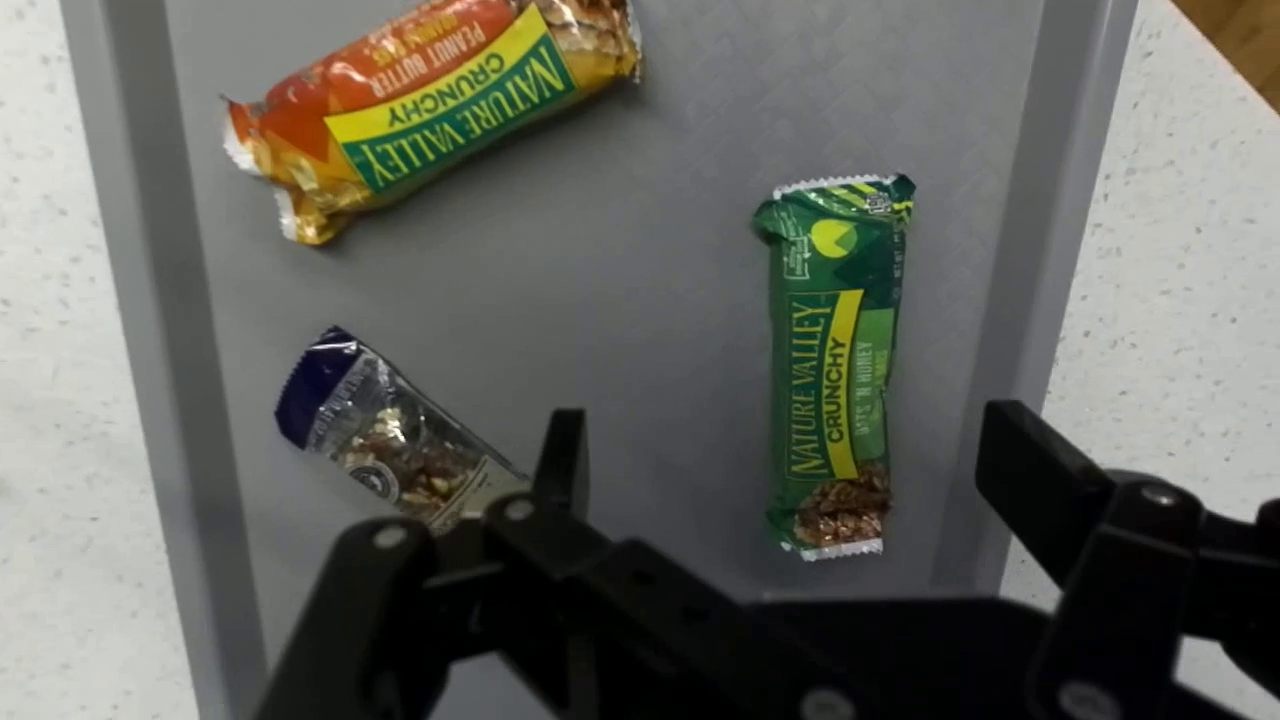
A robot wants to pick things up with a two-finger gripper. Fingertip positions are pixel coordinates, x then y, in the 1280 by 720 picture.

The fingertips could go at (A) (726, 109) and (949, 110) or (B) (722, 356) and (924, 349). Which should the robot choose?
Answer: B

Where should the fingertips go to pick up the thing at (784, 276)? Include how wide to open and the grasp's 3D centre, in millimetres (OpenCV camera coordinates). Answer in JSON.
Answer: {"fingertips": [[739, 376], [904, 371]], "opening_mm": 59, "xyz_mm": [62, 8, 257]}

